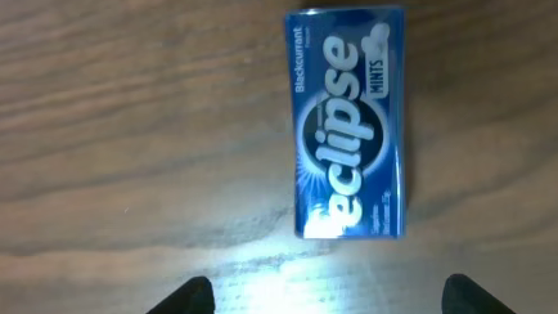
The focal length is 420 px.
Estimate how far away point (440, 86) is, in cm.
15.4
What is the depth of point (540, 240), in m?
0.159
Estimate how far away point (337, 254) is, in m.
0.170
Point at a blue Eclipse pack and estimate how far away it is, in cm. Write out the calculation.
Position in the image: (345, 41)
Endpoints: (345, 8), (345, 237)
Size in the image = 237 - 8 = 229 px
True size ≈ 7.5 cm
Depth = focal length × true size / size in the image = 420 × 7.5 / 229 = 13.8 cm
